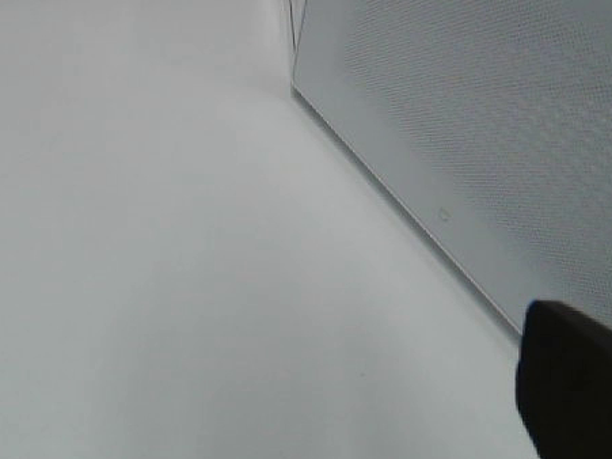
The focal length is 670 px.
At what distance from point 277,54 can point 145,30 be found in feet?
0.400

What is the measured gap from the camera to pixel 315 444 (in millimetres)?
375

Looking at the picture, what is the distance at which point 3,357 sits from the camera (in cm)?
37.7

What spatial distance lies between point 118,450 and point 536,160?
0.881ft

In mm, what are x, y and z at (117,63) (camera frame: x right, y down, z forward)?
(-161, -142, 554)

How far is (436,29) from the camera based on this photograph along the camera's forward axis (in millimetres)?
391

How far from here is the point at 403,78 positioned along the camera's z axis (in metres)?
0.431

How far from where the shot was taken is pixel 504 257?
0.419m

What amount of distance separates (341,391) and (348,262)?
92mm

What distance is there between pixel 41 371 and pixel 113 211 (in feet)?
0.399

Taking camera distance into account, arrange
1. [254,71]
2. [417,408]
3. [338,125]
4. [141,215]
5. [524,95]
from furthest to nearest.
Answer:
[254,71] → [338,125] → [141,215] → [417,408] → [524,95]

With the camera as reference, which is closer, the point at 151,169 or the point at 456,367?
the point at 456,367

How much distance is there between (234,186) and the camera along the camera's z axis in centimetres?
48.4

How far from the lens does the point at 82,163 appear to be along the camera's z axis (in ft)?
1.565

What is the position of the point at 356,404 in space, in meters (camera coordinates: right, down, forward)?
(0.028, 0.098, 0.393)

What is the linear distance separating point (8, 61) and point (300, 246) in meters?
0.298

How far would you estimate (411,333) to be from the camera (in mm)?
428

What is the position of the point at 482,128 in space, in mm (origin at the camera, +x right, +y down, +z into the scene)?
(101, -59, 392)

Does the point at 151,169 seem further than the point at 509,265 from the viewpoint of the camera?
Yes

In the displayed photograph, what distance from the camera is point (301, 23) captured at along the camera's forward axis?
505mm

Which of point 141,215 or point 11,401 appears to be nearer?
point 11,401

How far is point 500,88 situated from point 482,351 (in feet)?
0.527

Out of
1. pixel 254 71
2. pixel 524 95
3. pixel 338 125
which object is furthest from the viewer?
pixel 254 71
